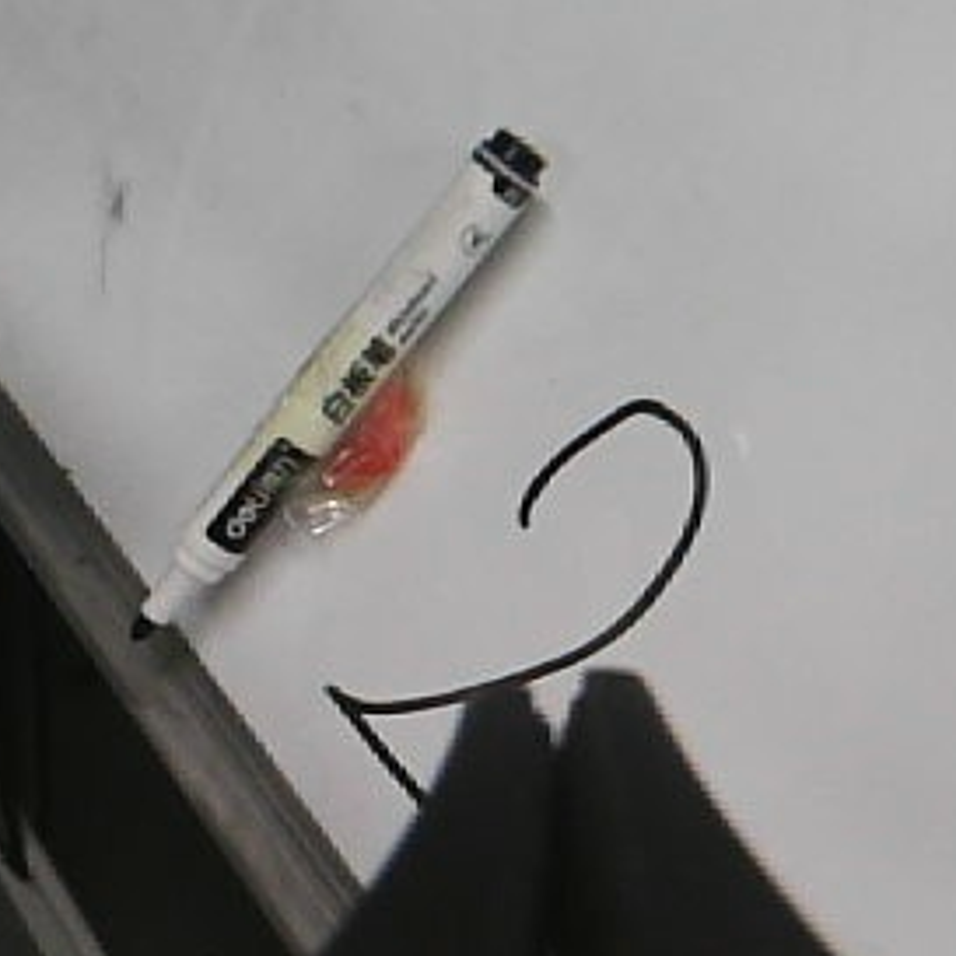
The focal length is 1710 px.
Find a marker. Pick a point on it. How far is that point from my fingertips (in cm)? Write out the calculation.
Where the fingertips would meet: at (584, 807), depth ≈ 11.7 cm
Marker: at (495, 187), depth ≈ 35.4 cm
Forward = object depth − fingertip depth = 35.4 − 11.7 = 23.7 cm
Right of the fingertips ≈ -1.7 cm
Down from the fingertips ≈ -6.4 cm
Straight-line distance = √(forward² + right² + down²) = √(23.7² + (-1.7)² + (-6.4)²) = 24.6 cm
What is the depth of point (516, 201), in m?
0.352
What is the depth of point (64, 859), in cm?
77.4
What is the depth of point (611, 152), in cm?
36.5
